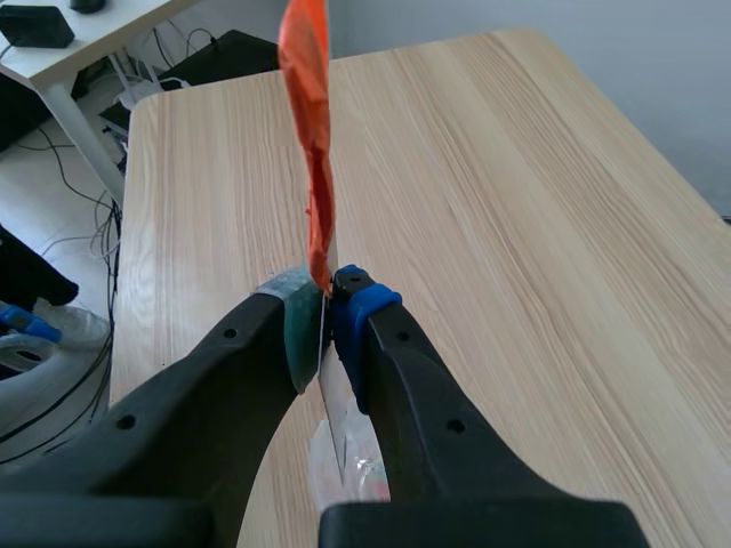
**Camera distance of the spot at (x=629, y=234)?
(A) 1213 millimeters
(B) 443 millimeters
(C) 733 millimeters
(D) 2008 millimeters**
(B) 443 millimeters

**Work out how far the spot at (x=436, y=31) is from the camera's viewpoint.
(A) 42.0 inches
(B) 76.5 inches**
(A) 42.0 inches

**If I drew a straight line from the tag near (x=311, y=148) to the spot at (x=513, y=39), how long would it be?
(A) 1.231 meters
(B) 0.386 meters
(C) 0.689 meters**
(C) 0.689 meters

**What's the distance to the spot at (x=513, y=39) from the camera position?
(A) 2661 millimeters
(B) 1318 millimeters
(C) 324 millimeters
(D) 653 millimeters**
(D) 653 millimeters

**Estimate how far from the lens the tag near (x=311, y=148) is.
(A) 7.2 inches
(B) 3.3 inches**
(B) 3.3 inches

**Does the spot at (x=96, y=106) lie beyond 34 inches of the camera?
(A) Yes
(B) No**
(A) Yes

